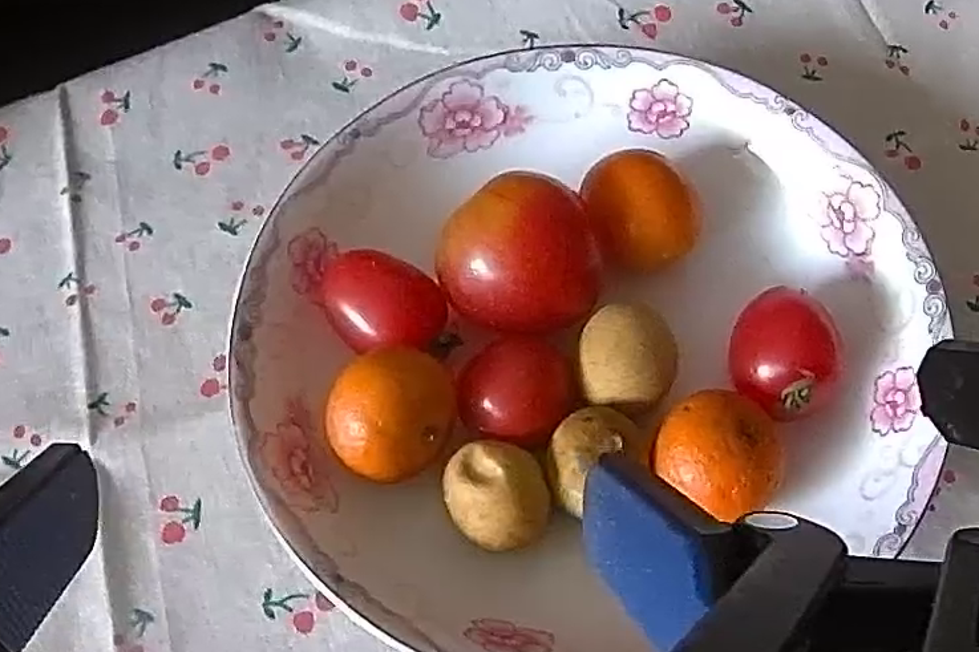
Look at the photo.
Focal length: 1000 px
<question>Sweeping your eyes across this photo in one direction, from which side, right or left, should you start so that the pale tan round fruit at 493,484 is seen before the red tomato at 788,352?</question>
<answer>left</answer>
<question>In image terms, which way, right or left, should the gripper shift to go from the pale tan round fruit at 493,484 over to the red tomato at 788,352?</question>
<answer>right</answer>
